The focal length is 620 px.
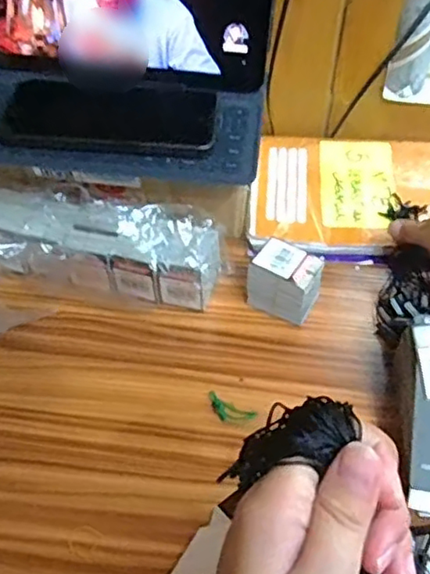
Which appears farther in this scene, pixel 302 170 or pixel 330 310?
pixel 302 170

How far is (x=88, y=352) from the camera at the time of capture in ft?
1.650

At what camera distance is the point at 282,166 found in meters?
0.617

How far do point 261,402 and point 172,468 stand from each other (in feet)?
0.262

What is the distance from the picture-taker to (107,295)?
53.3 centimetres

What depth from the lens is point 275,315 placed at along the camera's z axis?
1.709 feet

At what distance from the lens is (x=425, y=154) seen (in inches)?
24.34

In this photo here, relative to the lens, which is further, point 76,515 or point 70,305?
point 70,305

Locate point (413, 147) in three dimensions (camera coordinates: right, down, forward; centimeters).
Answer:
(20.4, -14.3, 62.5)

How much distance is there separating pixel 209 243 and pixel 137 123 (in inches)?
4.45

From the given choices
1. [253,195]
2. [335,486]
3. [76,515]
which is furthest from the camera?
[253,195]

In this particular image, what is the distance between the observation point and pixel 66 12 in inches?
20.61

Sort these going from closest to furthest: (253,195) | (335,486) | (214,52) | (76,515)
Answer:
(335,486)
(76,515)
(214,52)
(253,195)

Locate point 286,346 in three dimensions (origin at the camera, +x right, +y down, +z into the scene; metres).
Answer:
(0.058, 0.048, 0.505)

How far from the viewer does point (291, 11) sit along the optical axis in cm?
55.9

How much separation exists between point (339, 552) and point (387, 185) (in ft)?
1.532

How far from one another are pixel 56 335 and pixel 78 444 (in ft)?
0.317

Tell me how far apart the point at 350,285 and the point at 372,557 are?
0.364 meters

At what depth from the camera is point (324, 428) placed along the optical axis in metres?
0.209

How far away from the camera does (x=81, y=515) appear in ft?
1.390

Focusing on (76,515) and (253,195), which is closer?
(76,515)

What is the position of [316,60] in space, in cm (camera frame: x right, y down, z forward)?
(9.8, -21.9, 59.1)

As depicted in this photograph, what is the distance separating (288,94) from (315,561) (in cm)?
51.0
